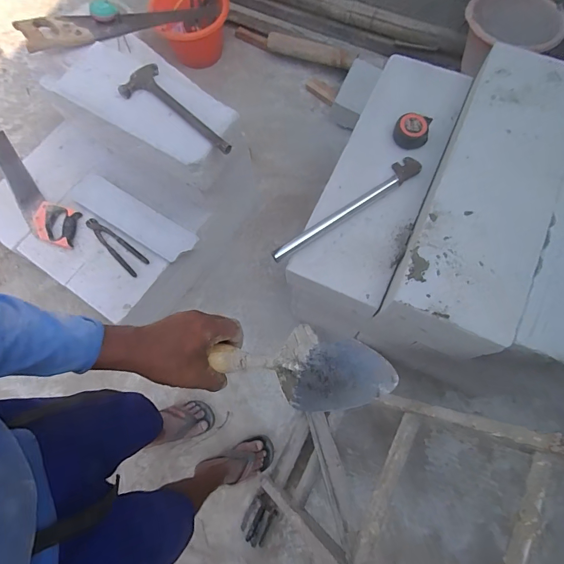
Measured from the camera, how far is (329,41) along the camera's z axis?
60.33 inches

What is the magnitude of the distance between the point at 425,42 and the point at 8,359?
1621 mm

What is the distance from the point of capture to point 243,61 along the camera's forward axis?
1.48 m

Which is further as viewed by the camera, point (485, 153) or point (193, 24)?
point (193, 24)

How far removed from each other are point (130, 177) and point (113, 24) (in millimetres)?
386

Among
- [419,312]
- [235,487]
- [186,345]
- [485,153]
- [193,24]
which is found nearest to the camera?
[186,345]

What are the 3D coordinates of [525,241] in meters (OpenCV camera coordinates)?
(0.419, -0.070, 0.661)

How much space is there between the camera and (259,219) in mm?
1324

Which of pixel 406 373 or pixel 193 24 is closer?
pixel 406 373

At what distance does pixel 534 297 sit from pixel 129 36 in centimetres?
112.1

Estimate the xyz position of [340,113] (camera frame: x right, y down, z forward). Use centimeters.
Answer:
(20.5, -59.4, 135.5)

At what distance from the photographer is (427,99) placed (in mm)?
837

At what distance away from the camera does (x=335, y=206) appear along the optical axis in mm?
801

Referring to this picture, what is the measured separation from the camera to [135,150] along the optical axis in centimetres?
86.5

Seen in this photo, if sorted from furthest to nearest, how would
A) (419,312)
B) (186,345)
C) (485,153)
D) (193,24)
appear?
(193,24), (485,153), (419,312), (186,345)

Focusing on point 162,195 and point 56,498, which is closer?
point 56,498

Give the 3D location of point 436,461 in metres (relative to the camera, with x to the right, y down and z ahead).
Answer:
(0.429, 0.498, 1.069)

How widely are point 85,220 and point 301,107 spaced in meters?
0.88

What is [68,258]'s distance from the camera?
1.05 m

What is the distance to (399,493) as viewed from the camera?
106.4 cm

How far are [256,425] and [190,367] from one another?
81.4 centimetres

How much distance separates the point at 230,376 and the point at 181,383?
78.3cm

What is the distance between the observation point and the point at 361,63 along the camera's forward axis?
52.84 inches
